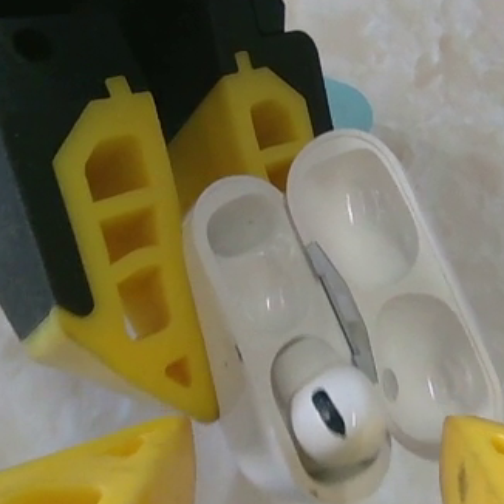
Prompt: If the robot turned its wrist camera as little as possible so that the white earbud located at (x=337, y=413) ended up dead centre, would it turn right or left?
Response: right

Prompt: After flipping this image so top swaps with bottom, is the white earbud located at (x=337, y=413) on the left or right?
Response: right

